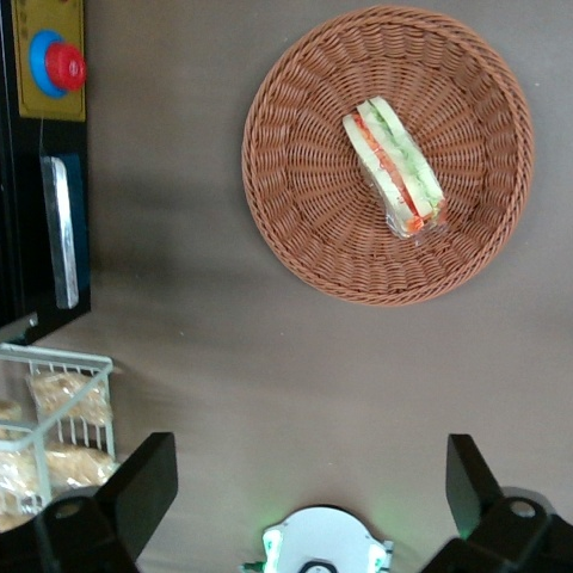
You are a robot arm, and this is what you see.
**Question:** In the real world, how wide is the plastic-wrapped sandwich at (x=395, y=164) in mm? Tell me briefly.
**Answer:** roughly 52 millimeters

